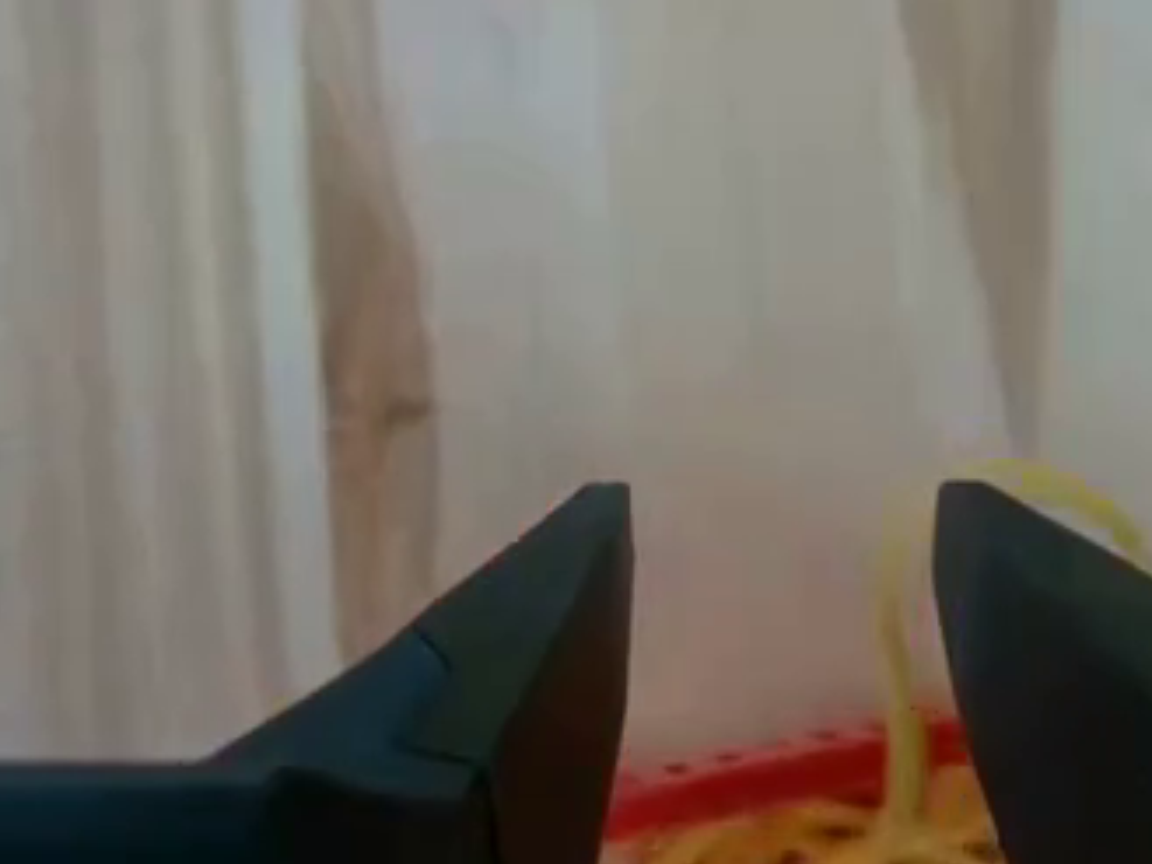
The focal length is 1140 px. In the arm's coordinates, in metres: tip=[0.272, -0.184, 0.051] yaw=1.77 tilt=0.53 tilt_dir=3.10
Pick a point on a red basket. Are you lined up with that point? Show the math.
Red basket: pixel (698, 788)
Where the gripper would land: (708, 536)
Error right in the picture: about -0.002 m
Error up in the picture: about -0.034 m
Picture right, in the arm's axes = (cos(yaw), sin(yaw)) = (cos(1.77), sin(1.77)) = (-0.198, 0.980)
Picture up, in the arm's axes = (-sin(yaw), cos(yaw)) = (-0.980, -0.198)
Move = error right * picture right + error up * picture up = -0.002 * (-0.198, 0.980) + (-0.034) * (-0.980, -0.198) = (0.034, 0.005) m
New position = tip + move = (0.272, -0.184) + (0.034, 0.005) = (0.306, -0.179) m
Length of the move = sqrt(0.034^2 + 0.005^2) = 0.034 m
Lined up (within 0.02 m)? 0.034 >= 0.02, so no
